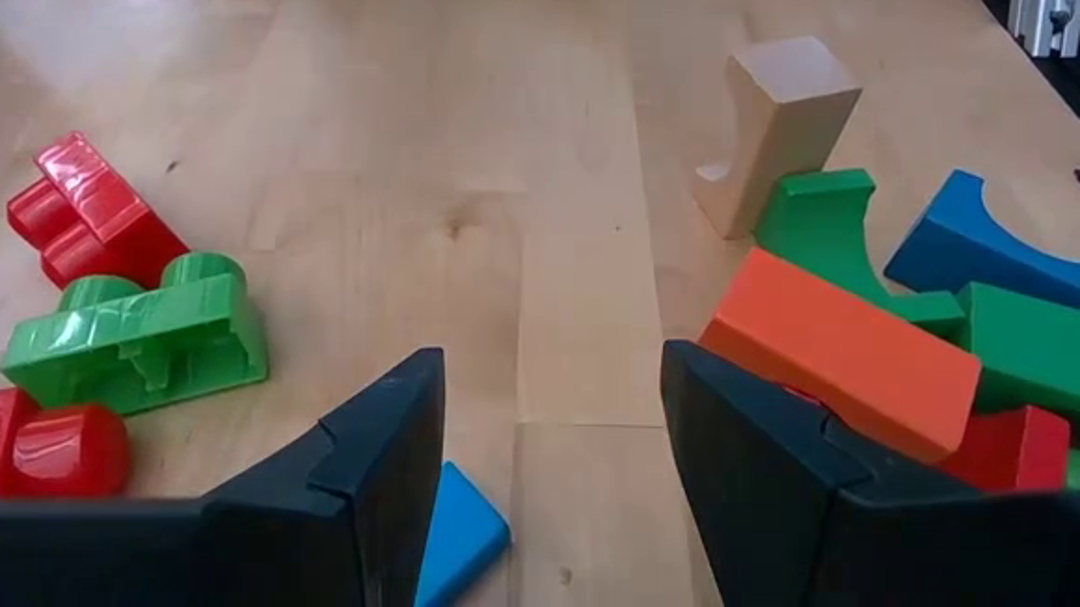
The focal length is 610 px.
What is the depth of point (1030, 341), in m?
0.156
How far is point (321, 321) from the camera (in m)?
0.206
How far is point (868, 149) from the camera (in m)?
0.246
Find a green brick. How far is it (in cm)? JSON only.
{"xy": [1019, 330], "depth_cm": 15.8}
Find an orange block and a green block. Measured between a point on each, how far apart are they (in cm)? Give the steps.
Orange block: pixel (792, 328), depth ≈ 15.0 cm
Green block: pixel (135, 349), depth ≈ 17.1 cm
Gap across the image ≈ 17.7 cm
Depth gap = 17.1 - 15.0 = 2.1 cm
Distance = √(gap across the image² + depth gap²) = √(17.7² + 2.1²) = 17.8 cm
